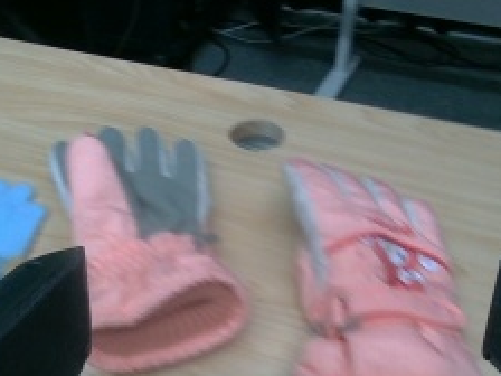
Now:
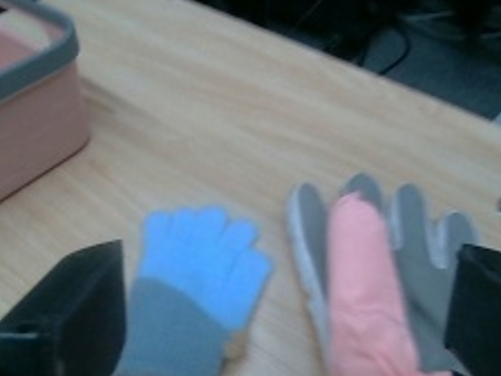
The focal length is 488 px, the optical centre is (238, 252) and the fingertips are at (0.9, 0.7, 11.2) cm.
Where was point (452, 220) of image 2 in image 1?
[180, 146]
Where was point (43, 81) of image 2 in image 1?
out of view
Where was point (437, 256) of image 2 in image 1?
[167, 170]
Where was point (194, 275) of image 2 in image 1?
out of view
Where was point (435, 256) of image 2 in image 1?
[165, 170]
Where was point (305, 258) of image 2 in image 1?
[63, 193]
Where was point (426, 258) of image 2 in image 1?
[157, 172]
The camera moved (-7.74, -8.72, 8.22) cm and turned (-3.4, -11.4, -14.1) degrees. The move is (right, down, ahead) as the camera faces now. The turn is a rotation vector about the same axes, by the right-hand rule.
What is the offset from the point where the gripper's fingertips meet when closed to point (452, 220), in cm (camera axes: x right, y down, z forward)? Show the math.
Match in image 1: (180, 146)
Lens distortion: small
Corrected for the turn = (180, 146) rotated by (3.4, 11.4, 14.1) degrees = (308, 116)
Disparity in x = 308 - 452 = -144 px
Pixels from centre = 308 - 238 = 70 px
Depth = (focal length · move right - pixels from centre · move ahead) / disparity = (488 · (-7.74) - 70 · 8.22) / (-144) = (-3777.12 - 575.4) / (-144) = -4352.52 / (-144) = 30.2 cm
Right of the camera = (x - centre x) · depth / focal length = (452 - 238) · 30.2 / 488 = 13.2 cm
Down from the camera = (y - centre y) · depth / focal length = (220 - 252) · 30.2 / 488 = -2.0 cm
Offset = (right, down, depth) - fingertips = (13.2, -2.0, 30.2) - (0.9, 0.7, 11.2) = (12.3, -2.7, 19.0) cm
Would the fingertips close on that exact spot? no
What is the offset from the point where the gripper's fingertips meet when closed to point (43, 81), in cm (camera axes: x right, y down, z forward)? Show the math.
Match in image 1: out of view, so can't triangulate
Estimated depth ≈ 31.4 cm
Right of the camera = (x - centre x) · depth / focal length = (43 - 238) · 31.4 / 488 = -12.5 cm
Down from the camera = (y - centre y) · depth / focal length = (81 - 252) · 31.4 / 488 = -11.0 cm
Offset = (right, down, depth) - fingertips = (-12.5, -11.0, 31.4) - (0.9, 0.7, 11.2) = (-13.4, -11.7, 20.2) cm
Would the fingertips close on that exact spot? no
